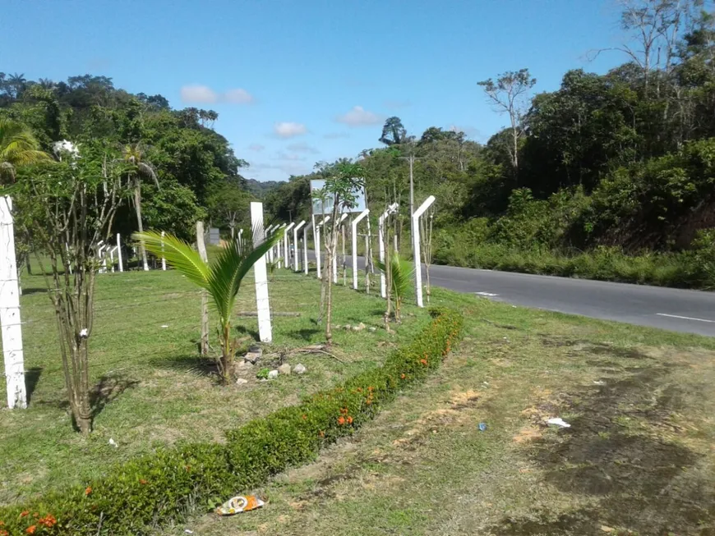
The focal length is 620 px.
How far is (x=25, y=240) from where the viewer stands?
5.73 m

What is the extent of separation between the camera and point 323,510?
3723 mm

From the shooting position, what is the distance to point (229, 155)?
60.9 metres

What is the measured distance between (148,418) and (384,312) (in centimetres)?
587

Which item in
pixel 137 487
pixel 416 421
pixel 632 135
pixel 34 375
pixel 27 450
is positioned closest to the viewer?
pixel 137 487

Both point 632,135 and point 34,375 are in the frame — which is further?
point 632,135

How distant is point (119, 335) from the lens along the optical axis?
341 inches

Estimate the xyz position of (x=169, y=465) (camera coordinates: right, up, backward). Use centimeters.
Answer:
(-111, -117, -363)

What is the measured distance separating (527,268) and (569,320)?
40.7ft

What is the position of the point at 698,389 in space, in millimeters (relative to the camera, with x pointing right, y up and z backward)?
(3460, -1235, -6262)

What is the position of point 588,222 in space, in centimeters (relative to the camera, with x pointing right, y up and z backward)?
(858, 168, -2294)

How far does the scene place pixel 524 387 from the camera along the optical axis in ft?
21.3

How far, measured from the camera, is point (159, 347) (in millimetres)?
7602

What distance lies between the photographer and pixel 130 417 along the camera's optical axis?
4.89 meters

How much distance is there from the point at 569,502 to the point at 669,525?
1.81 feet

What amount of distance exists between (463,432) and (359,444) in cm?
91

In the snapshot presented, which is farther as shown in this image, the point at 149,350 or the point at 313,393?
the point at 149,350

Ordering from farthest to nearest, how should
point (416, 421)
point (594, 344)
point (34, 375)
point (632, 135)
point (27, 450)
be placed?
point (632, 135), point (594, 344), point (34, 375), point (416, 421), point (27, 450)

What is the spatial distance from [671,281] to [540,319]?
7462 millimetres

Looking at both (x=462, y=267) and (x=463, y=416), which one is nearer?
(x=463, y=416)

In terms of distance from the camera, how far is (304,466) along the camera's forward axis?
14.5 feet

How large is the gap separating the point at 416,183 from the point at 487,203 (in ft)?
49.4

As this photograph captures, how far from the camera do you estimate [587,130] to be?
88.7 feet
